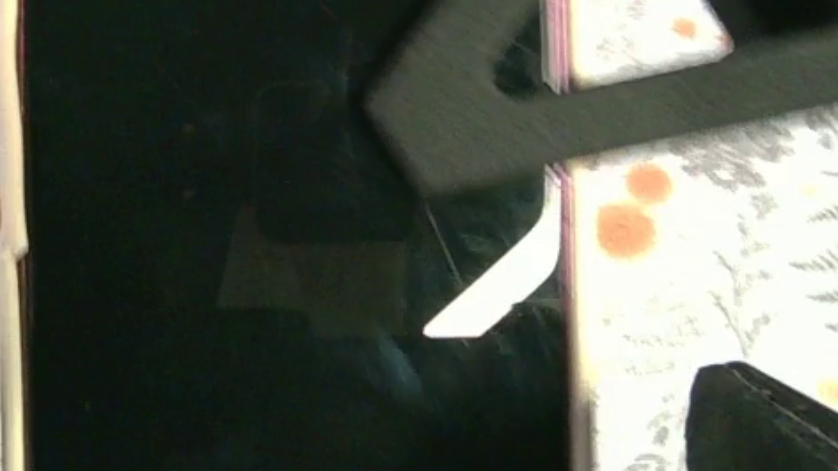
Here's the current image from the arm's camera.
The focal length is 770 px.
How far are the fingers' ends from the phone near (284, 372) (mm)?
8 mm
